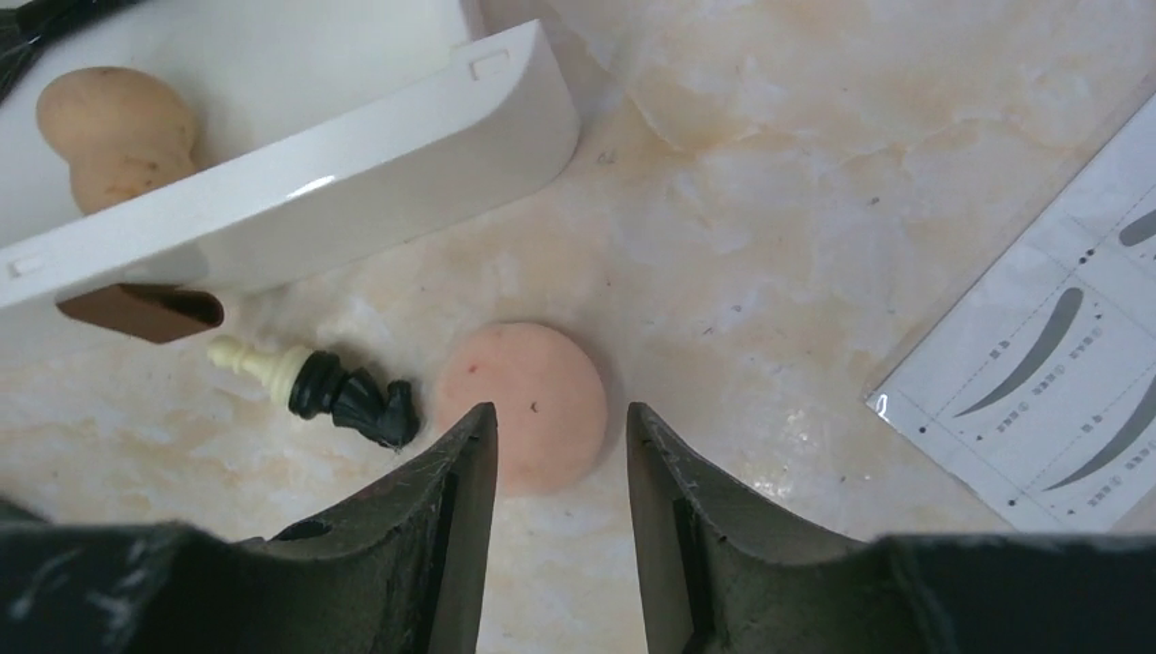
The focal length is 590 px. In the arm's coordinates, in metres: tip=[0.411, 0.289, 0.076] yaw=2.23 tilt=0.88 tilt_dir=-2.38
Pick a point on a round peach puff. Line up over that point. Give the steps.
Round peach puff: at (539, 365)
Spot straight below the gripper: (584, 392)
Gap right in the picture ≈ -0.016 m
Gap up in the picture ≈ 0.009 m
Picture right, in the arm's axes = (cos(yaw), sin(yaw)) = (cos(2.23), sin(2.23)) = (-0.612, 0.790)
Picture up, in the arm's axes = (-sin(yaw), cos(yaw)) = (-0.790, -0.612)
Move = gap right × picture right + gap up × picture up = -0.016 × (-0.612, 0.790) + 0.009 × (-0.790, -0.612) = (0.003, -0.018) m
New position = tip + move = (0.411, 0.289) + (0.003, -0.018) = (0.414, 0.271) m
Length of the move = √(0.003² + (-0.018)²) = 0.018 m
Already lined up (within 0.02 m)? 0.018 < 0.02, so yes
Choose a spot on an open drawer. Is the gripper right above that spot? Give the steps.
Open drawer: at (314, 191)
Spot straight below the gripper: (584, 392)
Gap right in the picture ≈ -0.054 m
Gap up in the picture ≈ 0.051 m
Picture right, in the arm's axes = (cos(yaw), sin(yaw)) = (cos(2.23), sin(2.23)) = (-0.612, 0.790)
Picture up, in the arm's axes = (-sin(yaw), cos(yaw)) = (-0.790, -0.612)
Move = gap right × picture right + gap up × picture up = -0.054 × (-0.612, 0.790) + 0.051 × (-0.790, -0.612) = (-0.007, -0.074) m
New position = tip + move = (0.411, 0.289) + (-0.007, -0.074) = (0.404, 0.215) m
Length of the move = √((-0.007)² + (-0.074)²) = 0.074 m
Lined up (within 0.02 m)? 0.074 ≥ 0.02, so no
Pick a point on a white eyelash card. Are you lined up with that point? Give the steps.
White eyelash card: at (1050, 383)
Spot straight below the gripper: (584, 392)
Gap right in the picture ≈ 0.147 m
Gap up in the picture ≈ 0.005 m
Picture right, in the arm's axes = (cos(yaw), sin(yaw)) = (cos(2.23), sin(2.23)) = (-0.612, 0.790)
Picture up, in the arm's axes = (-sin(yaw), cos(yaw)) = (-0.790, -0.612)
Move = gap right × picture right + gap up × picture up = 0.147 × (-0.612, 0.790) + 0.005 × (-0.790, -0.612) = (-0.094, 0.113) m
New position = tip + move = (0.411, 0.289) + (-0.094, 0.113) = (0.317, 0.402) m
Length of the move = √((-0.094)² + 0.113²) = 0.147 m
Lined up (within 0.02 m)? 0.147 ≥ 0.02, so no
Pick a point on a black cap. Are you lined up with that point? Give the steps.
Black cap: at (321, 388)
Spot straight below the gripper: (584, 392)
Gap right in the picture ≈ -0.086 m
Gap up in the picture ≈ 0.001 m
Picture right, in the arm's axes = (cos(yaw), sin(yaw)) = (cos(2.23), sin(2.23)) = (-0.612, 0.790)
Picture up, in the arm's axes = (-sin(yaw), cos(yaw)) = (-0.790, -0.612)
Move = gap right × picture right + gap up × picture up = -0.086 × (-0.612, 0.790) + 0.001 × (-0.790, -0.612) = (0.052, -0.069) m
New position = tip + move = (0.411, 0.289) + (0.052, -0.069) = (0.463, 0.220) m
Length of the move = √(0.052² + (-0.069)²) = 0.086 m
Lined up (within 0.02 m)? 0.086 ≥ 0.02, so no
